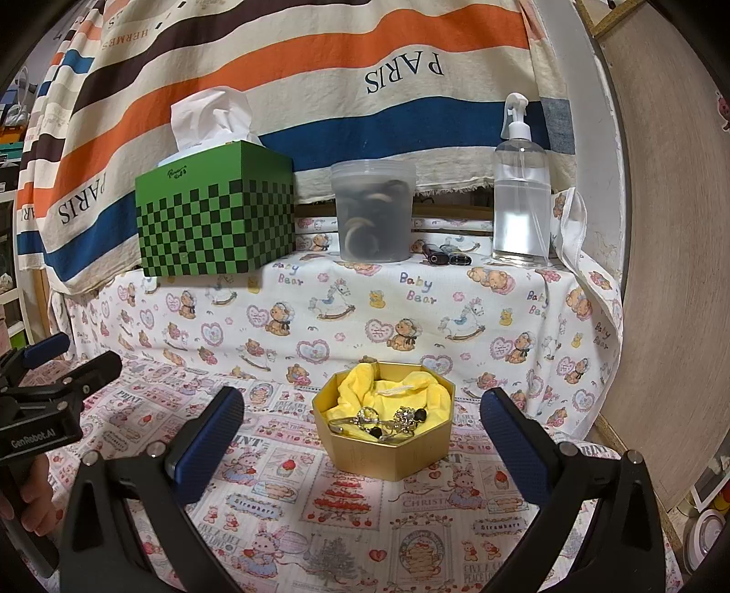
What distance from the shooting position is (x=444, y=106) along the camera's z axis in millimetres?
250

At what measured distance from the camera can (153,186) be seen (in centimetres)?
23.3

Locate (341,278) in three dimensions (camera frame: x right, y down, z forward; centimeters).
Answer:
(-2.0, -2.8, 26.9)

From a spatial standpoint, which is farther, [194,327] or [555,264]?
[194,327]

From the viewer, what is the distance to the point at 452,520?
5.46 inches

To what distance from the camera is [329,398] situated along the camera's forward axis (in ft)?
0.83

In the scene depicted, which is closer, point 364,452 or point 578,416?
point 364,452

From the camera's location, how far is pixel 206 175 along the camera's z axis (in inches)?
8.80

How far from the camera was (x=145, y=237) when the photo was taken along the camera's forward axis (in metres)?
0.26

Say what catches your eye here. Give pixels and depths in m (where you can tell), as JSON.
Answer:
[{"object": "green checkered tissue box", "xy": [215, 215], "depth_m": 0.238}, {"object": "translucent tub", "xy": [371, 211], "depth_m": 0.263}, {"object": "spray bottle", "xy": [520, 192], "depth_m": 0.258}, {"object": "gold hexagonal box", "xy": [387, 456], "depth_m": 0.175}, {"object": "wooden panel", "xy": [661, 273]}]

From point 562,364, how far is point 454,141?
288 millimetres

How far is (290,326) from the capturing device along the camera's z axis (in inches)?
11.39

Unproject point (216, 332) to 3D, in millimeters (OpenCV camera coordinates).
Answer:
(-178, 30, 304)

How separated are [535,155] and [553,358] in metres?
0.22

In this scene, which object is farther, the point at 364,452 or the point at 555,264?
the point at 555,264

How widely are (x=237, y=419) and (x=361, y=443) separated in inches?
4.40

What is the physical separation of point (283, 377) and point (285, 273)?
0.13m

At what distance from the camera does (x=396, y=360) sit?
0.29 m
